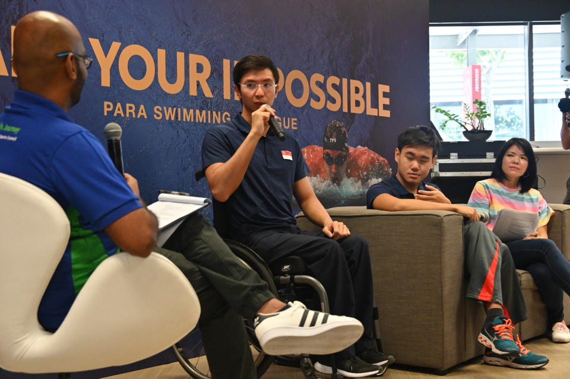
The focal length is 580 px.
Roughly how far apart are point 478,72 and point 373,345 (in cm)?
546

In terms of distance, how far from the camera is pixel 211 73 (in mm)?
3021

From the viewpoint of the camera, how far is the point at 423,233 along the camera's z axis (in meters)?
2.60

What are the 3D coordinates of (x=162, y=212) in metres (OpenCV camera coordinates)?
(-0.38, 0.07, 1.81)

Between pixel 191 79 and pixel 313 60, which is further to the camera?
pixel 313 60

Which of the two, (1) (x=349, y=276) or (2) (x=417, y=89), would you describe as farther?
(2) (x=417, y=89)

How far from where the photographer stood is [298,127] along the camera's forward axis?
353 centimetres

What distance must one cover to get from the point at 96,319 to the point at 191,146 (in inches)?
67.6

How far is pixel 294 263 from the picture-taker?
227cm

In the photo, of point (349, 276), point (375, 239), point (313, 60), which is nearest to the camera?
point (349, 276)

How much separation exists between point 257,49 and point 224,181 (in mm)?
1249

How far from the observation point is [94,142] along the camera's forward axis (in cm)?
135

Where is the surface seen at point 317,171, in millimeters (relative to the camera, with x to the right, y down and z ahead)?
(203, -115, 3631)

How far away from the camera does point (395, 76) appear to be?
4.22m

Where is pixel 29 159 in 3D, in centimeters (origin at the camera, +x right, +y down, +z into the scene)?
(-58, -7, 132)

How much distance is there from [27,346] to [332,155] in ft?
8.66

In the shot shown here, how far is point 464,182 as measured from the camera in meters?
5.38

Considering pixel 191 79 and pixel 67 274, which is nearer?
pixel 67 274

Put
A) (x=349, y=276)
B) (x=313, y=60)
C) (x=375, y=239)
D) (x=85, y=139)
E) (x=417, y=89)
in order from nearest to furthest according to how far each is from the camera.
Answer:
(x=85, y=139) < (x=349, y=276) < (x=375, y=239) < (x=313, y=60) < (x=417, y=89)

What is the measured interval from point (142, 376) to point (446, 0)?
6006 millimetres

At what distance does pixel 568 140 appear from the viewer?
518cm

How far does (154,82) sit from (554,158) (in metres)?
4.75

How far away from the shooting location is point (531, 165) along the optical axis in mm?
3406
